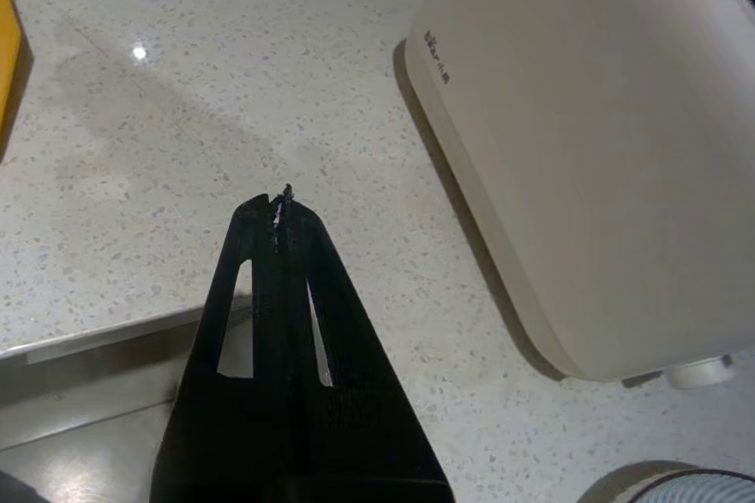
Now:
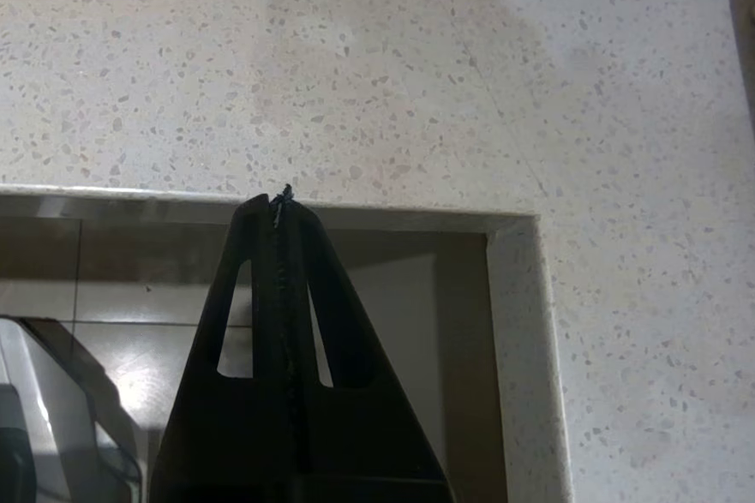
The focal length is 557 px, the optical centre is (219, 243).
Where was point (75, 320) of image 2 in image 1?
out of view
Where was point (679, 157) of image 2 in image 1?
[392, 206]
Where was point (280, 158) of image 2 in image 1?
[94, 296]
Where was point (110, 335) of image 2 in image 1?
[34, 454]
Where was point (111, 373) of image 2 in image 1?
[43, 491]
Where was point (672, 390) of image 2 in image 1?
[430, 381]
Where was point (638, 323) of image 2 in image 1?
[395, 339]
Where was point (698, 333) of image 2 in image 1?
[438, 332]
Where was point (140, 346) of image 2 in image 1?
[66, 455]
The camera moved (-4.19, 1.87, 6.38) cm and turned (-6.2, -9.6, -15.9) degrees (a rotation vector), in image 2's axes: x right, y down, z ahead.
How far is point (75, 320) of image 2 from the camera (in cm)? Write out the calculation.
In image 1: out of view, so can't triangulate
Depth ≈ 104.5 cm
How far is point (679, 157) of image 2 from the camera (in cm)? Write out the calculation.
In image 1: (392, 206)
Lens distortion: small
Corrected for the turn = (392, 206) rotated by (6.2, 9.6, 15.9) degrees = (515, 207)
Parallax in x = 515 − 679 = -164 px
Pixels from centre = 515 − 219 = 296 px
Depth = (focal length × move right − pixels from centre × move ahead) / parallax = (557 × (-4.19) − 296 × 6.38) / (-164) = (-2333.83 − 1888.48) / (-164) = -4222.31 / (-164) = 25.7 cm
